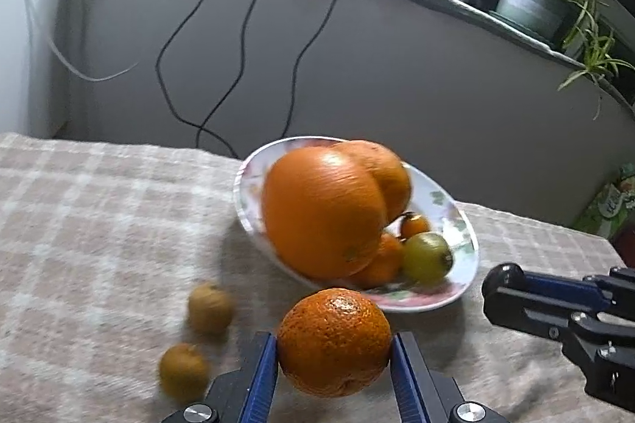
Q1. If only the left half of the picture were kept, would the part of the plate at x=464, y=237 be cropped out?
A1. yes

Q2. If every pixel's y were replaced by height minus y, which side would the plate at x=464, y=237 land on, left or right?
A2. right

